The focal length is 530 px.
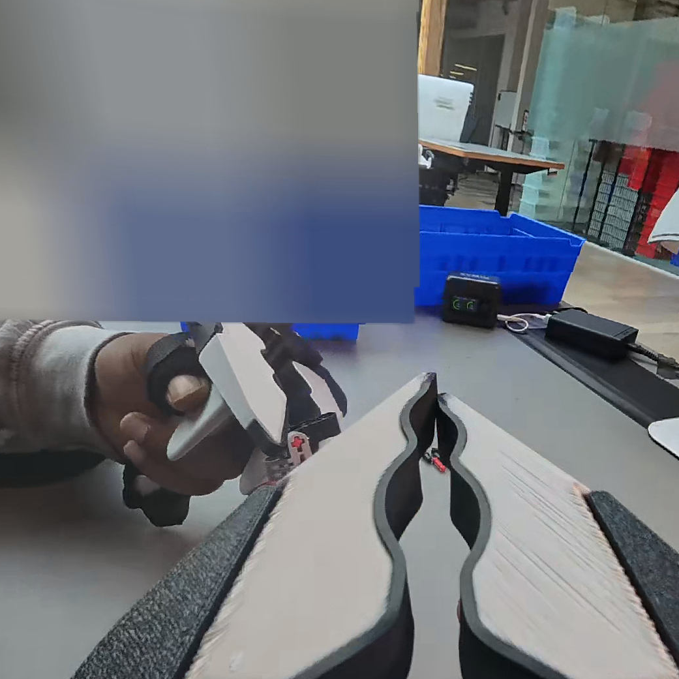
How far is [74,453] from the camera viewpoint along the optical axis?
385 mm

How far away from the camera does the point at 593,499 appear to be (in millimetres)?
83

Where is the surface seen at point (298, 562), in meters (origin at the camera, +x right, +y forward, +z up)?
(-0.006, 0.078, -0.035)

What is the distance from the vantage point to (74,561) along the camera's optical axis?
0.994 ft

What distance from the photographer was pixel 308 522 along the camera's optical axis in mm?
86

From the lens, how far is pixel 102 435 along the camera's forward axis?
1.050 ft

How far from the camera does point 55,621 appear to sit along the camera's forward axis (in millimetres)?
265

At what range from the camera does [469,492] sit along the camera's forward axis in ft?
0.305

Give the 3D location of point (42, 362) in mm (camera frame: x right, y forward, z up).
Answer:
(-156, 326, -20)

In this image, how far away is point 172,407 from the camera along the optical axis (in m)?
0.251

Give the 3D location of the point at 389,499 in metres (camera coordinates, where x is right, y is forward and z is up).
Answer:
(0.009, 0.091, -0.030)

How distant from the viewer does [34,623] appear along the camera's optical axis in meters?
0.264
